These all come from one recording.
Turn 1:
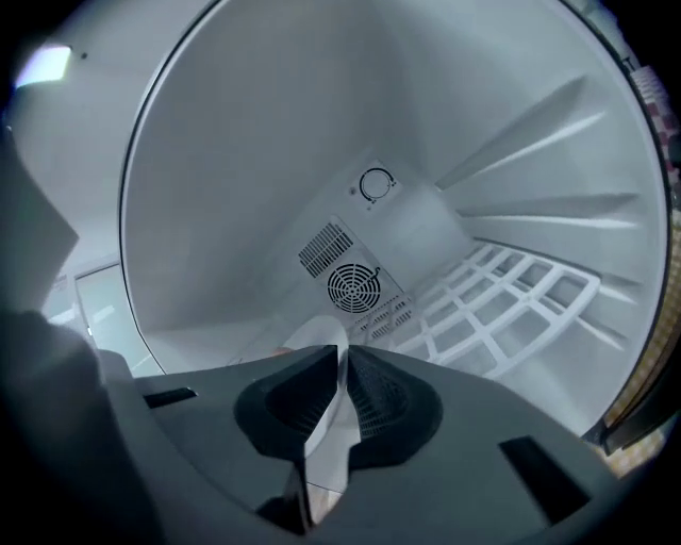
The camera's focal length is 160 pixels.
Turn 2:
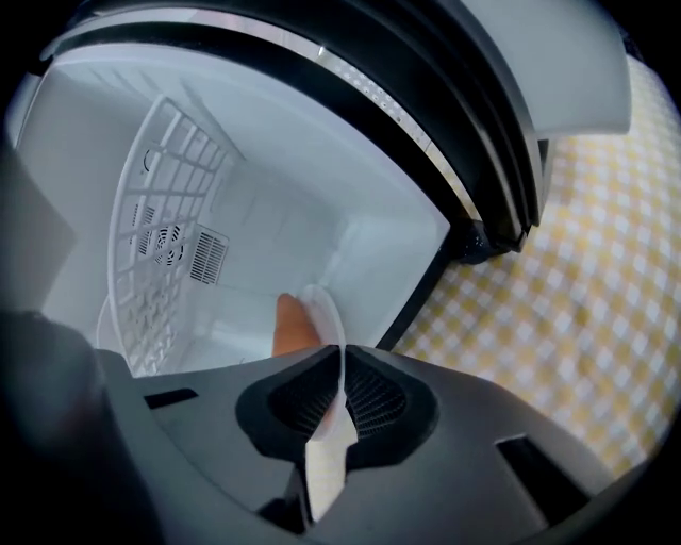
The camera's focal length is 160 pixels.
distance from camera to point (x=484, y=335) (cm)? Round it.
9 cm
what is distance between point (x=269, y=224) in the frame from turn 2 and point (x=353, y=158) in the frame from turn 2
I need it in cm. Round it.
21 cm
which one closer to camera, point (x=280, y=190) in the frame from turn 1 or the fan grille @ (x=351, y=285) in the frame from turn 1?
Point (x=280, y=190) in the frame from turn 1
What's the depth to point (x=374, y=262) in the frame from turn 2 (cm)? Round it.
15 cm
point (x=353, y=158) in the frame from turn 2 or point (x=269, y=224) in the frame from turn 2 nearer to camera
Point (x=353, y=158) in the frame from turn 2
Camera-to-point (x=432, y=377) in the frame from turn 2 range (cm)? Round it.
6 cm
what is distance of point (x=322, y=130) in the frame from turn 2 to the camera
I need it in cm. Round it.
6 cm
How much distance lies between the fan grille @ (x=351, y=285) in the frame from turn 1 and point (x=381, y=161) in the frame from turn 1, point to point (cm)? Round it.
18 cm
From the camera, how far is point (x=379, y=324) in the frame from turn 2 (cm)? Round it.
12 cm
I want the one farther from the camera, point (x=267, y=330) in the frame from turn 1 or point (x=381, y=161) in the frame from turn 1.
Point (x=267, y=330) in the frame from turn 1
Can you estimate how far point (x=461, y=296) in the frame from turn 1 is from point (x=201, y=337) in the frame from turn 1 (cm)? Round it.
33 cm
